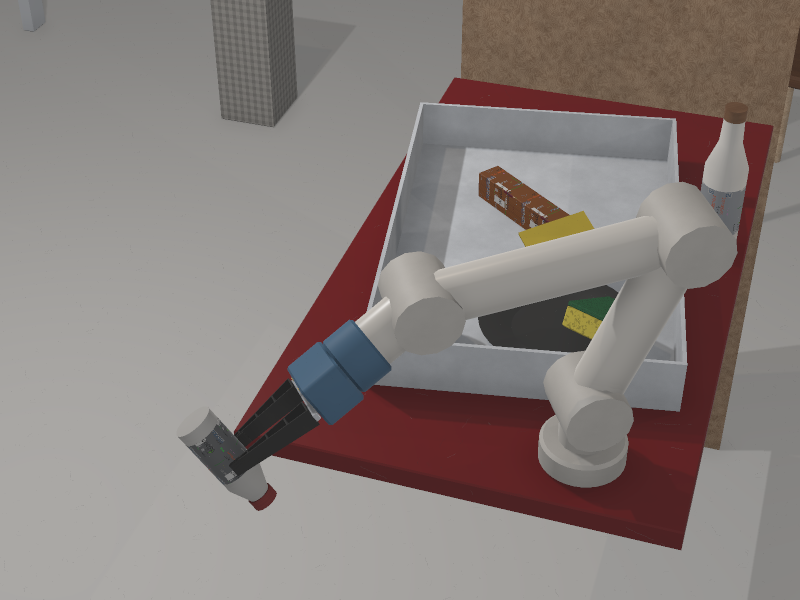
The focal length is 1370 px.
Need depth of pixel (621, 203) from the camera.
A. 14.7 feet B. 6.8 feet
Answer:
B
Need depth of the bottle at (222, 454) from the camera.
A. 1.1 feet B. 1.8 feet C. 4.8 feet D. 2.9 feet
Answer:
C
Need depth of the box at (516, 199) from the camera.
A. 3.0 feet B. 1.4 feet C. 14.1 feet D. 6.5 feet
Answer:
D
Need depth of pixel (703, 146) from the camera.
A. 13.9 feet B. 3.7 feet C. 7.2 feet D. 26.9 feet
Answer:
C
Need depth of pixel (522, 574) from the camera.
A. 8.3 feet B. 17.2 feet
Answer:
A
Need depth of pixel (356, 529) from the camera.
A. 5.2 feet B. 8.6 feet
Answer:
B
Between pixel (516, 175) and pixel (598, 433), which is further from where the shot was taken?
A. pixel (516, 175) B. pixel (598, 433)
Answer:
A
